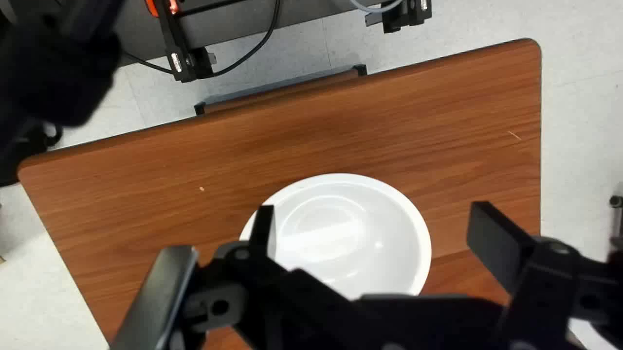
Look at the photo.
- how far away is the bowl near 399,243 from the camera in this shot
Measure in centimetres. Round it.
- 41 cm
- Between the point at 595,240 and the bowl near 399,243, what's the distance? Measure in centimetres. Round it.
- 151 cm
- Estimate the camera's range to the point at 14,272. Measure in centimetres. Round it.
- 127 cm
- What distance separates the point at 605,70 from the camera? Measure in centimetres. Round it.
- 123 cm
- Identify the one closer to the camera: the point at 435,169 or the point at 490,323.
- the point at 490,323
- Between the point at 595,240 and the point at 148,295, what's closest to the camera?
- the point at 148,295
- Quick one: depth of the point at 25,313? Measure in centimetres. Round it.
- 134 cm
